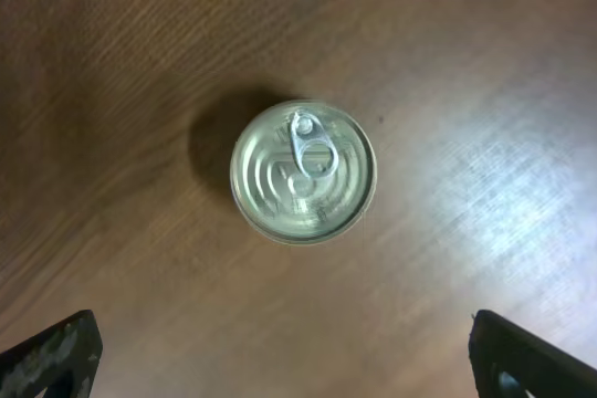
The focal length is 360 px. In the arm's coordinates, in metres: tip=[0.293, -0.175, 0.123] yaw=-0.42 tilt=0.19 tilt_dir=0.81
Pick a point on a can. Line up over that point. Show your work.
Can: pixel (304, 160)
Going straight down, the gripper lands at: (276, 215)
Gap right in the picture ≈ 0.014 m
Gap up in the picture ≈ 0.030 m
Picture right, in the arm's axes = (cos(yaw), sin(yaw)) = (cos(-0.42), sin(-0.42)) = (0.913, -0.408)
Picture up, in the arm's axes = (-sin(yaw), cos(yaw)) = (0.408, 0.913)
Move = gap right · picture right + gap up · picture up = 0.014 · (0.913, -0.408) + 0.030 · (0.408, 0.913) = (0.025, 0.022) m
Goal = tip + move = (0.293, -0.175) + (0.025, 0.022) = (0.318, -0.153) m
Length of the move = √(0.025² + 0.022²) = 0.033 m
Lined up to begin with (within 0.02 m)? 0.033 ≥ 0.02, so no
